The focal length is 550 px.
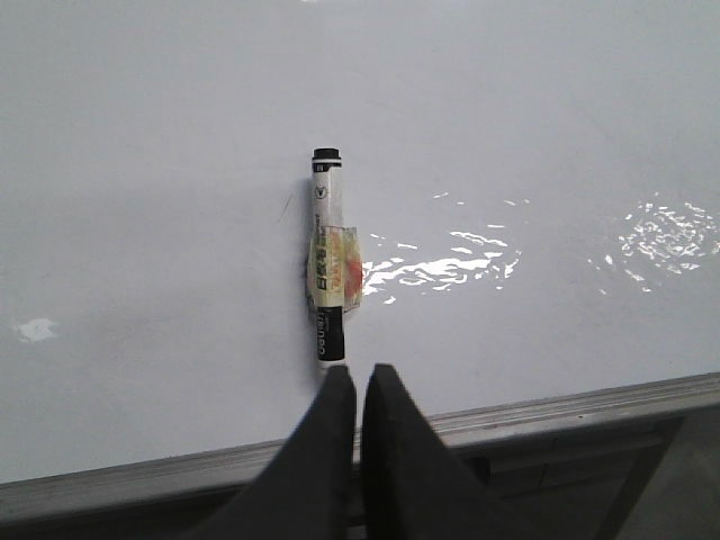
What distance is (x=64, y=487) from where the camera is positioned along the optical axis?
28.5cm

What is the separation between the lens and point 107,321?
28.9 cm

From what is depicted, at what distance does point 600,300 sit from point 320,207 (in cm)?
17.3

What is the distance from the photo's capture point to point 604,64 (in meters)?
0.321

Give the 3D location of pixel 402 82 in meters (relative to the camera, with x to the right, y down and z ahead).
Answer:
(0.023, -0.091, 0.307)

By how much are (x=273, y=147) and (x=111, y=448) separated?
0.583 ft

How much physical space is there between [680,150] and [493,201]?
11.6 cm

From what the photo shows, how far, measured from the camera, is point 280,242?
0.300m

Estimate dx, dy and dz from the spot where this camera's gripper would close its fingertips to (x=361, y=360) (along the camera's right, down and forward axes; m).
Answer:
(0.001, 0.029, 0.189)

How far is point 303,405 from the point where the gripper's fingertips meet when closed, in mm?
195

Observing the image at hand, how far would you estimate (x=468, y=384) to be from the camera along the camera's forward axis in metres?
0.312

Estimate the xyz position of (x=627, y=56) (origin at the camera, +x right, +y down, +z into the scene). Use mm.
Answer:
(153, -110, 323)

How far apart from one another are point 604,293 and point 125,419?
0.272m

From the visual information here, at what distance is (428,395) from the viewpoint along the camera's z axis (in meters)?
0.310

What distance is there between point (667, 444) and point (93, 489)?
0.402 meters

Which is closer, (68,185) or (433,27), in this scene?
(68,185)

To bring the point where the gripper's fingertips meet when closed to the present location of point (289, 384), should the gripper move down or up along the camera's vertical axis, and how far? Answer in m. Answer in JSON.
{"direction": "down", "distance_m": 0.041}

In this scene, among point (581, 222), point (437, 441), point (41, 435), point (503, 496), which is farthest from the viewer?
point (503, 496)

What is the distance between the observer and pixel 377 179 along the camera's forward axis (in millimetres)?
306

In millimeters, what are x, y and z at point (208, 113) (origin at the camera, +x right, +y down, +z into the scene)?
(-81, -71, 295)

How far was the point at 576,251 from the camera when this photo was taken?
320 millimetres

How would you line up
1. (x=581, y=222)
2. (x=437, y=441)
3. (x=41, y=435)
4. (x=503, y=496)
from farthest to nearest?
(x=503, y=496)
(x=581, y=222)
(x=41, y=435)
(x=437, y=441)

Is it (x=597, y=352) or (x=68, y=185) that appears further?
(x=597, y=352)

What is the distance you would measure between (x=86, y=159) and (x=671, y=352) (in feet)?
1.123

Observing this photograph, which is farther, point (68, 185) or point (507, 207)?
point (507, 207)

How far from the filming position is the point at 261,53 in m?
0.298

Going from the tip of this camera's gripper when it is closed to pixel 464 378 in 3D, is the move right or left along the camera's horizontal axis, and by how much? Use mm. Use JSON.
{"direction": "right", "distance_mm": 58}
